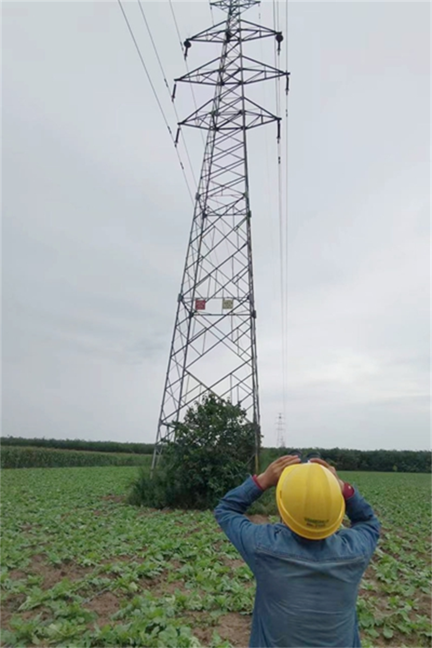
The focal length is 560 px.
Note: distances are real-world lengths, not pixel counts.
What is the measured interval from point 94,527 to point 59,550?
2.29 metres

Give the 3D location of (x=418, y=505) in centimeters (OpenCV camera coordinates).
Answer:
(710, 638, 1958)

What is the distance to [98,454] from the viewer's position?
50.2 m

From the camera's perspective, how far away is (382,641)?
538 centimetres

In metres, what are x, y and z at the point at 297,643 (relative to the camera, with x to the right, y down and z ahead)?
(0.29, 1.15, 2.01)

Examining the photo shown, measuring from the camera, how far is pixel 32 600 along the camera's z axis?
5551 millimetres

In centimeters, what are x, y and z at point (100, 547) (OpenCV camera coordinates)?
(-172, 334, 835)

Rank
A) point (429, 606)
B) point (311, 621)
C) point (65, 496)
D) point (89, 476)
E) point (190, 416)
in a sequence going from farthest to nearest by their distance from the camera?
point (89, 476) → point (65, 496) → point (190, 416) → point (429, 606) → point (311, 621)

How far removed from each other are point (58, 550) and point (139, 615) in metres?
3.44

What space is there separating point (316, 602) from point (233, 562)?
634 cm

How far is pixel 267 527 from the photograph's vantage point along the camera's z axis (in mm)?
2172

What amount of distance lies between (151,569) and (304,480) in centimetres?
555

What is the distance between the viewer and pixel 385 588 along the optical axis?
714cm

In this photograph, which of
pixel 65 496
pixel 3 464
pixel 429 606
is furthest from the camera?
pixel 3 464

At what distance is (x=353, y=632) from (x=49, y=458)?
146ft

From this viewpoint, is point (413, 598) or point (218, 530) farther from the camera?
point (218, 530)

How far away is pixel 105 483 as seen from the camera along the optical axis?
22.8 meters

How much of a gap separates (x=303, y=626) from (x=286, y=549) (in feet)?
0.86

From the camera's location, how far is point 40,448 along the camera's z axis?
43969 mm

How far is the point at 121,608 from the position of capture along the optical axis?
5531mm

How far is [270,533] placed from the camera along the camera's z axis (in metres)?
2.16

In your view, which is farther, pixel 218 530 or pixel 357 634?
pixel 218 530
